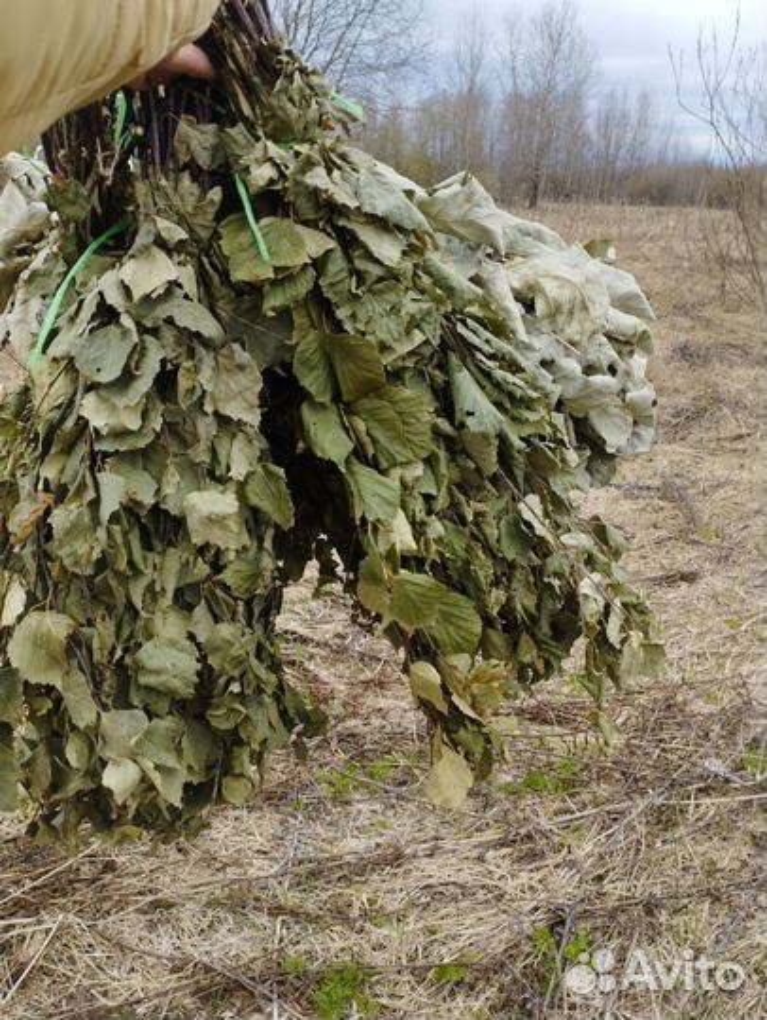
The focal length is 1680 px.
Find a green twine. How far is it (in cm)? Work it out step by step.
Position in the image: (67, 289)
Endpoints: (31, 365), (125, 218)
Size in pixels = sqrt((125 - 31)**2 + (365 - 218)**2) = 174 px
Real size ~ 11.3 cm
Depth = focal length * real size / size in pixels = 1680 * 11.3 / 174 = 109.1 cm
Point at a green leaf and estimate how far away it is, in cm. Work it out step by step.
Position in the image: (250, 255)
Endpoints: (221, 246), (306, 248)
Size in pixels = sqrt((306 - 221)**2 + (248 - 246)**2) = 85 px
Real size ~ 5.3 cm
Depth = focal length * real size / size in pixels = 1680 * 5.3 / 85 = 104.8 cm
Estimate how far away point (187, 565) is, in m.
1.074
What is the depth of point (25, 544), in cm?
107.7
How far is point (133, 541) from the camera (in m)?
1.057
